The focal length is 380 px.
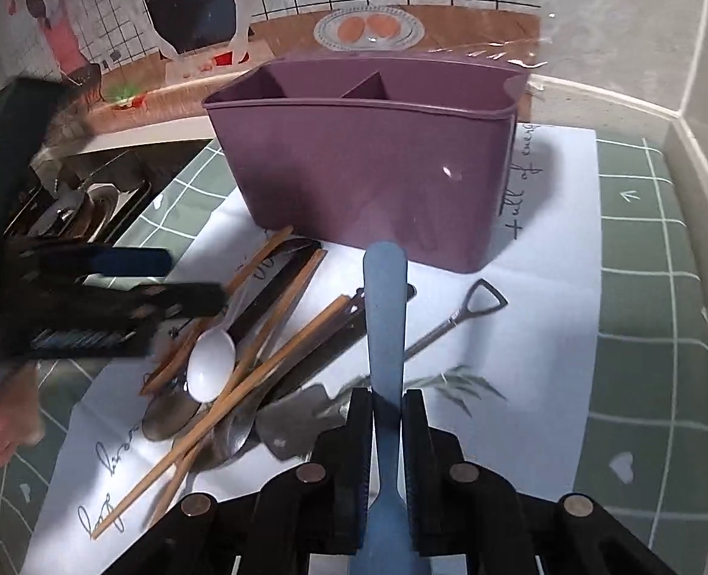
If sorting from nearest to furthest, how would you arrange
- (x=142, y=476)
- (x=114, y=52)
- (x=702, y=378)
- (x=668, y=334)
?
(x=702, y=378), (x=668, y=334), (x=142, y=476), (x=114, y=52)

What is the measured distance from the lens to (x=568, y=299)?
19.5 cm

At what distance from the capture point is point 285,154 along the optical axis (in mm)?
208

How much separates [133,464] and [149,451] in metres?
0.015

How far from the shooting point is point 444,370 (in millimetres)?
188

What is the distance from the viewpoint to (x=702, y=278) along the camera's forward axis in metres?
0.159

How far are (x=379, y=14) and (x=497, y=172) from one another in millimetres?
251

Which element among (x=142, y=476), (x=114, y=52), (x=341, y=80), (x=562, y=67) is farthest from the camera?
(x=114, y=52)

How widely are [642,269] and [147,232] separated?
38.8 cm

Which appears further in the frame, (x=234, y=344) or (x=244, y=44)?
(x=244, y=44)

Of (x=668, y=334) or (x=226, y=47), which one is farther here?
(x=226, y=47)

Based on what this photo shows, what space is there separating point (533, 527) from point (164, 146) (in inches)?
20.75

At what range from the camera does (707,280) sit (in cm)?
15.4

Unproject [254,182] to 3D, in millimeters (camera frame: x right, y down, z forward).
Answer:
(-69, -71, 243)

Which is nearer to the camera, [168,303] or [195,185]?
[168,303]

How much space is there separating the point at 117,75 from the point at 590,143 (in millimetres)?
693

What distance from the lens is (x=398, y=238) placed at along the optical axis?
223mm

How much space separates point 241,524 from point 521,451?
0.140 metres

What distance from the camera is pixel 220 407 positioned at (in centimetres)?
18.2

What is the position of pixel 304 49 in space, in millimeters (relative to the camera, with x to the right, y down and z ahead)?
(-60, -264, 354)

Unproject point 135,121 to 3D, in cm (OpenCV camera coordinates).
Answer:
(-38.8, -29.0, 53.0)

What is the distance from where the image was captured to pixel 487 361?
0.609ft

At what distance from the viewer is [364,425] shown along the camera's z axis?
0.306ft
